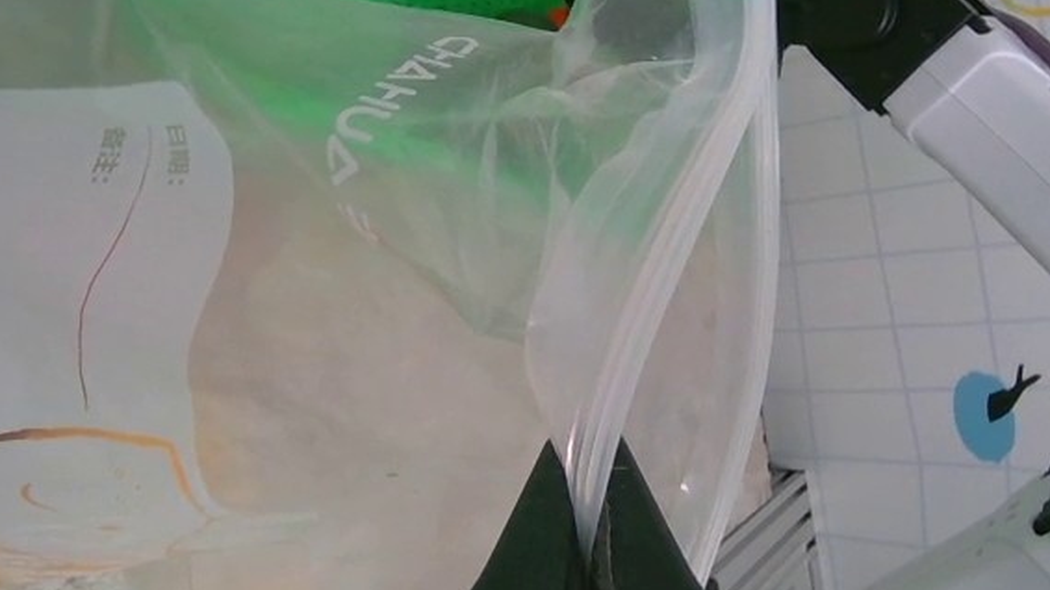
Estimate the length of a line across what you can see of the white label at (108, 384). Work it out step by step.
True span ~ 19.2 cm
Opposite edges: (108, 89), (108, 566)
Apparent span = 566 - 89 = 477 px
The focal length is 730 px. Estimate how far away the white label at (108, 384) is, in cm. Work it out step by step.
Depth = focal length * true span / apparent span = 730 * 19.2 / 477 = 29.4 cm
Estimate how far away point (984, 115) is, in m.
0.30
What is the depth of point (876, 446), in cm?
72.7
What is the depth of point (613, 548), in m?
0.07
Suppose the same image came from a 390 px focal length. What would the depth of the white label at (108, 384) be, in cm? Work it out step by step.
Depth = focal length * true span / apparent span = 390 * 19.2 / 477 = 15.7 cm
